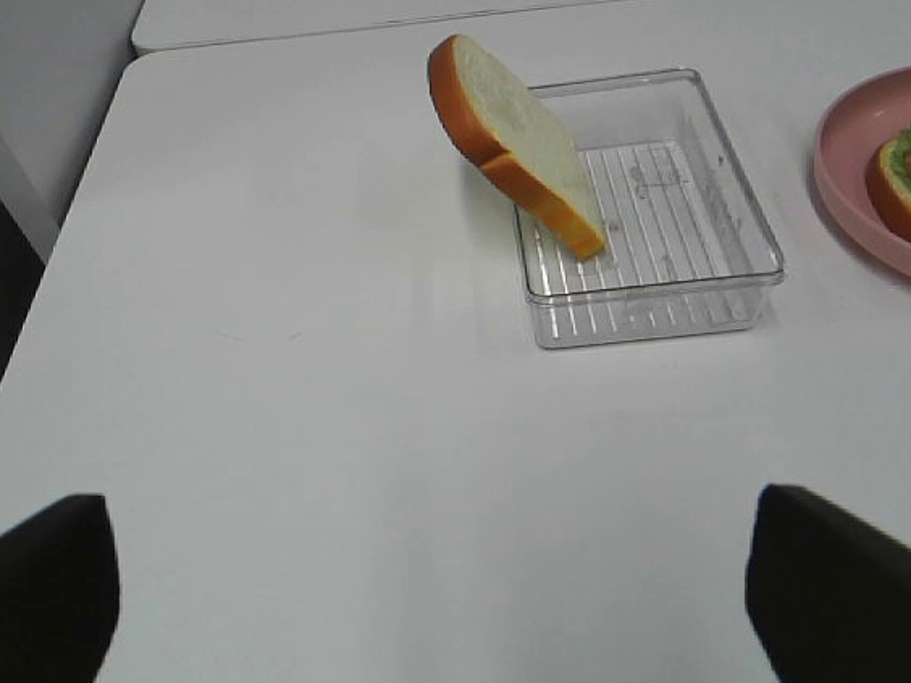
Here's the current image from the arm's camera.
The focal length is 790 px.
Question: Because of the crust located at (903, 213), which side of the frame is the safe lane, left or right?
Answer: left

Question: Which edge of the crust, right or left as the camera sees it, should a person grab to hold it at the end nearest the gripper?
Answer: left

